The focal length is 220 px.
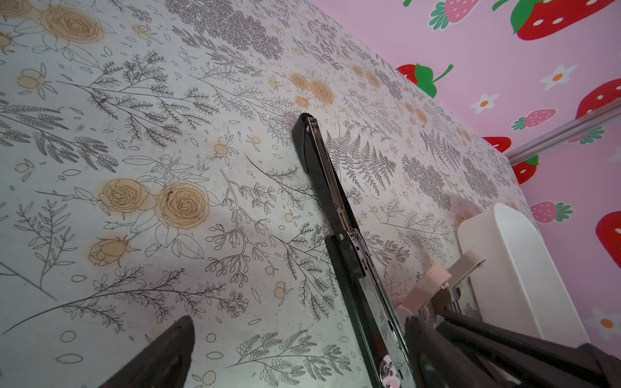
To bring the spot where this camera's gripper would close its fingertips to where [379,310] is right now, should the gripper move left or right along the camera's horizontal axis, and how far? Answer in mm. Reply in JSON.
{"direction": "right", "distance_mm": 75}

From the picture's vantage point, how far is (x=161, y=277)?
15.8 centimetres

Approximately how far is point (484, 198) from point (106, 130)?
670 millimetres

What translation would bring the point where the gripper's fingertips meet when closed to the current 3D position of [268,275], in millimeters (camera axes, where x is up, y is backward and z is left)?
(-10, -101, 29)

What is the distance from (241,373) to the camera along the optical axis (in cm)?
16.0

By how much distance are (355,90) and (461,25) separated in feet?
1.07

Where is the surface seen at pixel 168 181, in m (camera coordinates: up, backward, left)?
(0.017, -0.184, 0.113)

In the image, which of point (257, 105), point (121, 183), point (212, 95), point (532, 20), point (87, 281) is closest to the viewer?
point (87, 281)

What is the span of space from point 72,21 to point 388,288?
40.3 centimetres

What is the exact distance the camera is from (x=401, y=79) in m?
0.53

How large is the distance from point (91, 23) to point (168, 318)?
0.851ft

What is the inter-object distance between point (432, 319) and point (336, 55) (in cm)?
43.3

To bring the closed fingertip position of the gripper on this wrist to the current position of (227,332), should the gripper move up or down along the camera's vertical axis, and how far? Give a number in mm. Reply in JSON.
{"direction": "down", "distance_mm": 41}

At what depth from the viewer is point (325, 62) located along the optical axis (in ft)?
1.25

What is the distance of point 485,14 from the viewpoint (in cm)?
46.6

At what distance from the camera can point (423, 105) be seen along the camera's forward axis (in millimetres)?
530

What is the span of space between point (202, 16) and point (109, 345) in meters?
0.34

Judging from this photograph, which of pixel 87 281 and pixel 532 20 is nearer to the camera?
pixel 87 281

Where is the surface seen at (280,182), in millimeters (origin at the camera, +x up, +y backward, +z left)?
(21, -241, 24)

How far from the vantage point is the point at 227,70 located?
10.33 inches

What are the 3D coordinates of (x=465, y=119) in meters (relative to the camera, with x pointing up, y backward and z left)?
(0.243, -0.673, -0.509)

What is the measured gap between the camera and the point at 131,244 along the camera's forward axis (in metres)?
0.16

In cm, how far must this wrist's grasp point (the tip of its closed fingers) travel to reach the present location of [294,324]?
10.9

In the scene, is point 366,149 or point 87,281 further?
point 366,149

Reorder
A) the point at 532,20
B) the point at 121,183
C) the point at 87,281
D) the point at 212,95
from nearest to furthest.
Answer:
1. the point at 87,281
2. the point at 121,183
3. the point at 212,95
4. the point at 532,20

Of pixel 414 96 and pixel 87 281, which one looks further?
pixel 414 96

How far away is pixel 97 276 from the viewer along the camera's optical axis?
0.14 m
